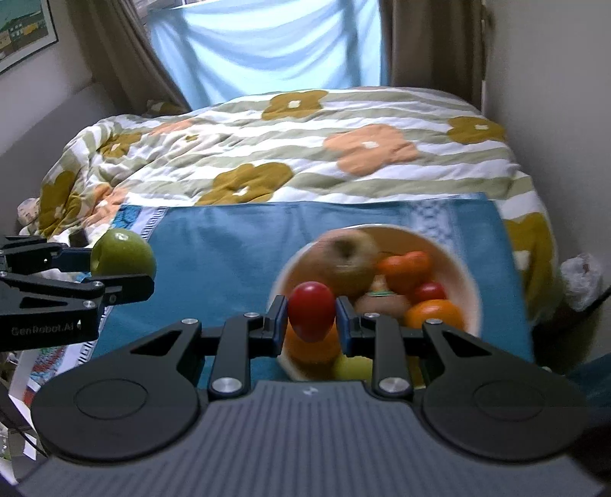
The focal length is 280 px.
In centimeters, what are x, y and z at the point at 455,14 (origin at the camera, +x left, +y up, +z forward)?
(-68.8, 103.3, 89.2)

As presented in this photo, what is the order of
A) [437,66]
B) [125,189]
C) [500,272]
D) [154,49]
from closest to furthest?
[500,272], [125,189], [437,66], [154,49]

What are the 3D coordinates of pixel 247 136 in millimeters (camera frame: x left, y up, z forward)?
(235, 378, 1030)

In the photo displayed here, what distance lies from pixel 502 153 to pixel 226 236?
31.06 inches

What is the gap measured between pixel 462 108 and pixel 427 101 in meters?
0.158

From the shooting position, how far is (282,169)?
817 mm

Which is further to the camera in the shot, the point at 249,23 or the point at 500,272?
the point at 249,23

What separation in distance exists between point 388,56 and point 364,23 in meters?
0.234

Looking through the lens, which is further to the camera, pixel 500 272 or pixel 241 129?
pixel 241 129

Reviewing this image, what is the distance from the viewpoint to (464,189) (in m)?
0.648

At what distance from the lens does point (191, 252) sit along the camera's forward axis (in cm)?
38.7

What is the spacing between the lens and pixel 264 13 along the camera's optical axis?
3.833 ft

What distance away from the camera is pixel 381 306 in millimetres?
228

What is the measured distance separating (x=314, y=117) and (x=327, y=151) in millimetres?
275

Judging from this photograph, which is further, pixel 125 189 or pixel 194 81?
pixel 194 81

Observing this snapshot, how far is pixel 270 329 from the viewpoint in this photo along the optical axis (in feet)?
0.332

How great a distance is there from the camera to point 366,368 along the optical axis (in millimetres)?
200

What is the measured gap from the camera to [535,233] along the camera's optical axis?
1.604ft

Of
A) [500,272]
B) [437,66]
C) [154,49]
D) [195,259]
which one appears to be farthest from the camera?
[154,49]

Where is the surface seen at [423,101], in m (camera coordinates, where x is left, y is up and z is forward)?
(-0.470, 0.548, 1.007)

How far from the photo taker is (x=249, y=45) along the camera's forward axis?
4.294ft

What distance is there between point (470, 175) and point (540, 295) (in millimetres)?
370

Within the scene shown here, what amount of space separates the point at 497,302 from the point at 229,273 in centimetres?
32.2
